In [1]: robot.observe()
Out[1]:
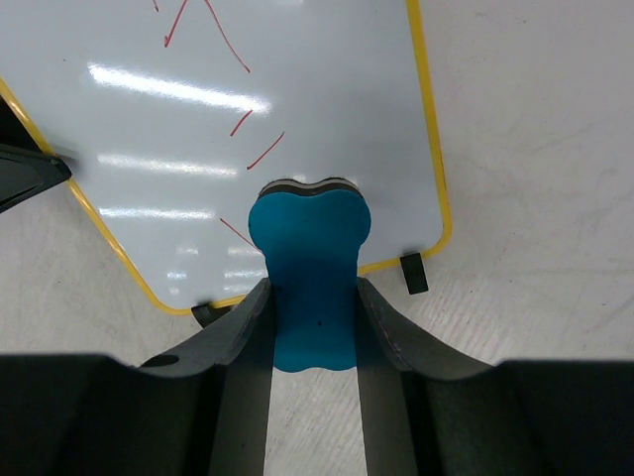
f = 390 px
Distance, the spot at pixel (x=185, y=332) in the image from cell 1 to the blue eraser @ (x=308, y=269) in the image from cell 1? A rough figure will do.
I get 214 millimetres.
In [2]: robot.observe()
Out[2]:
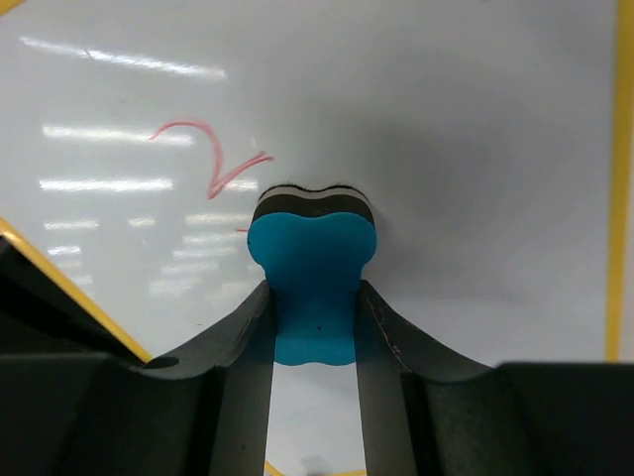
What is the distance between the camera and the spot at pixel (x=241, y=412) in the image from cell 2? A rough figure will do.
74 millimetres from the camera.
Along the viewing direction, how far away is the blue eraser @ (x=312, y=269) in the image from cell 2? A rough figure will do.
128 millimetres.
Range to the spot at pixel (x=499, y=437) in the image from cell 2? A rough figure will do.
Looks like 39 millimetres.
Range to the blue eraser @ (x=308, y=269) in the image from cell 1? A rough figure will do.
I'd say 135 millimetres.
